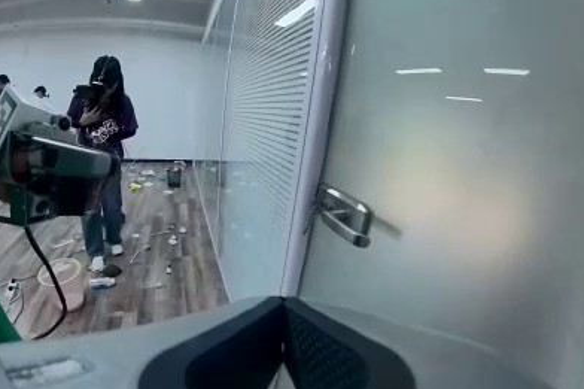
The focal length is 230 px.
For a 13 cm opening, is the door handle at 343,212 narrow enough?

yep

